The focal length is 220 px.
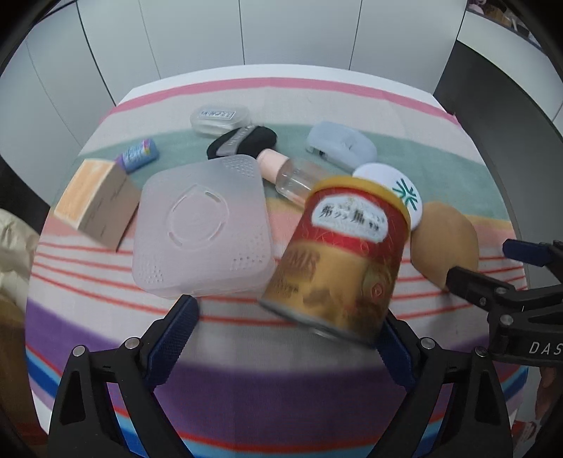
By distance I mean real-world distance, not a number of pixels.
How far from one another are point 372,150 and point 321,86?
13.0cm

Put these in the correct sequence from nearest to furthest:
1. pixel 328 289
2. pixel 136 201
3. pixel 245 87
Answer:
1. pixel 328 289
2. pixel 136 201
3. pixel 245 87

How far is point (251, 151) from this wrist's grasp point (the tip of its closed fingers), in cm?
9.4

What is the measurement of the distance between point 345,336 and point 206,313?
0.081 meters

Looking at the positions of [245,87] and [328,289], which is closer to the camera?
[328,289]

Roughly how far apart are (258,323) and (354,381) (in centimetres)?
6.5

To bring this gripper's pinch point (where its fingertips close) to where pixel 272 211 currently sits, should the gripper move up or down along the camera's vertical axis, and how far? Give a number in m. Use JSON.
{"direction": "up", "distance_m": 0.051}

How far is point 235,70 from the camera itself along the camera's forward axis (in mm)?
236

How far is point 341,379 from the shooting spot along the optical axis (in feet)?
0.320

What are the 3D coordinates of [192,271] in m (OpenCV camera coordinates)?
(-0.043, 0.017, 0.100)

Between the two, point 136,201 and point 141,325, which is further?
point 136,201

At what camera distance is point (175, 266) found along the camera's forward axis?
0.101m

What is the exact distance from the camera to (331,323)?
0.209 ft

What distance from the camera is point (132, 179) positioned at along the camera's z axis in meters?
0.153

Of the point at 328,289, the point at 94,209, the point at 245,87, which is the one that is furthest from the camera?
the point at 245,87

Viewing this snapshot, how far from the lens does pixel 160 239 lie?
0.349ft

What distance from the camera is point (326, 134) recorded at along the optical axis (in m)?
0.156

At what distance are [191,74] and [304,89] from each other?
0.183 meters

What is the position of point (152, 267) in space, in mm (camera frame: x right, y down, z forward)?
(-68, 16, 100)

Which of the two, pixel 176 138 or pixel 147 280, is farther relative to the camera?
pixel 176 138

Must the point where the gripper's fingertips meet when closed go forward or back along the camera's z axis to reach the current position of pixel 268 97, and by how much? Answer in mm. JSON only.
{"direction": "forward", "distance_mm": 68}

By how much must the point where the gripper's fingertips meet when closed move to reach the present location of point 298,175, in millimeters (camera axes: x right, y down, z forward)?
(12, -74, 5)

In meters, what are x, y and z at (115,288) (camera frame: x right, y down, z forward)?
(-0.113, 0.035, 0.115)

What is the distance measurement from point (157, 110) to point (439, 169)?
32.2 centimetres

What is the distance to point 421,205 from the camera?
0.127m

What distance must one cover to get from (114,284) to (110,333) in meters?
0.035

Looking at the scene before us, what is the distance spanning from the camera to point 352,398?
92 millimetres
